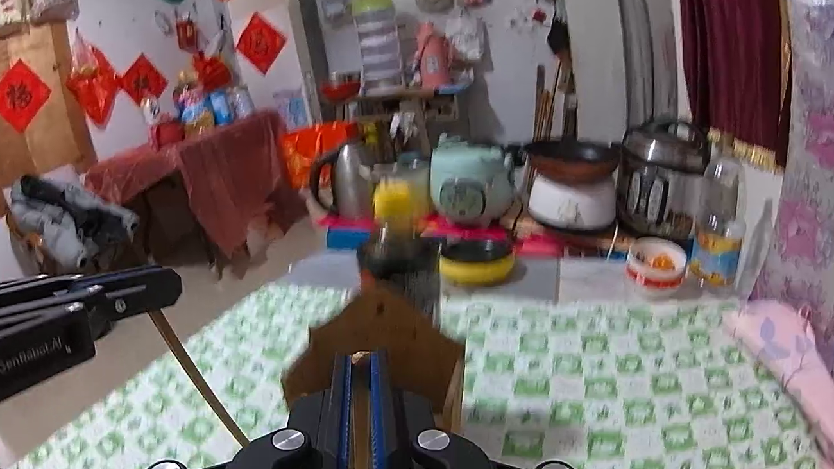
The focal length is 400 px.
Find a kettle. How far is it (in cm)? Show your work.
Position in the image: (352, 160)
Opposite edges: (340, 216), (343, 143)
Size in pixels = √((343 − 340)² + (216 − 143)²) = 73 px
True size ≈ 21.9 cm
Distance from the camera = focal length × true size ÷ size in pixels = 400 × 21.9 ÷ 73 = 120.0 cm
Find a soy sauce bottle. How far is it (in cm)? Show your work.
Position in the image: (394, 258)
Opposite edges: (357, 250), (439, 250)
Size in pixels = 439 − 357 = 82 px
True size ≈ 7.1 cm
Distance from the camera = focal length × true size ÷ size in pixels = 400 × 7.1 ÷ 82 = 34.6 cm
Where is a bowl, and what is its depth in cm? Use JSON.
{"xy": [655, 267], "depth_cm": 57.1}
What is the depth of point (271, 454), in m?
0.072
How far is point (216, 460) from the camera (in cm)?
38.8
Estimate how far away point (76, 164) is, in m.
1.915
